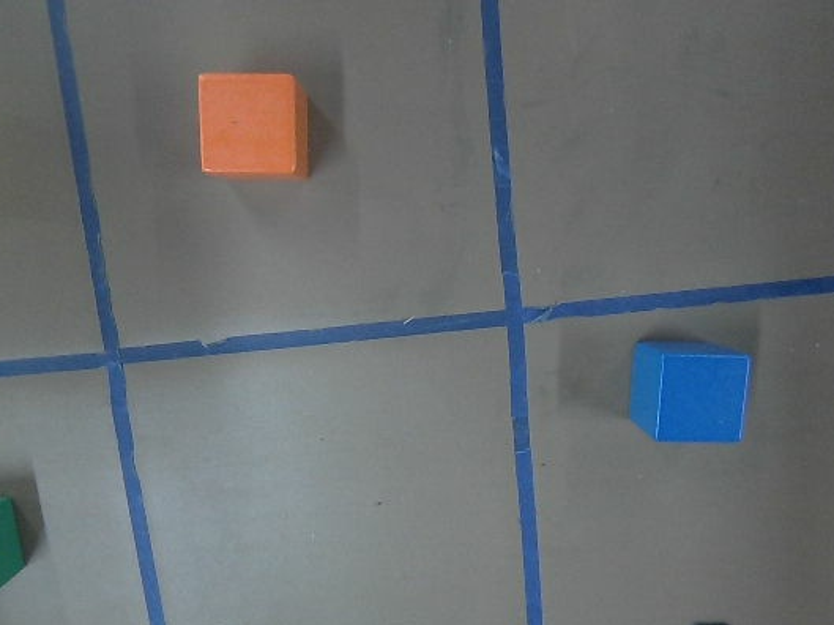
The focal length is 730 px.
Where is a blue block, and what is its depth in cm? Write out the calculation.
Location: (689, 385)
Edges: (631, 390), (746, 394)
Apparent size = sqrt((746 - 631)^2 + (394 - 390)^2) = 115 px
Actual size: about 6.4 cm
Depth = focal length * actual size / apparent size = 730 * 6.4 / 115 = 40.6 cm
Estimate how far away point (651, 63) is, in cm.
41.3
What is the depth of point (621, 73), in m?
0.415
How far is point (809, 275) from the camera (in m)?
0.435
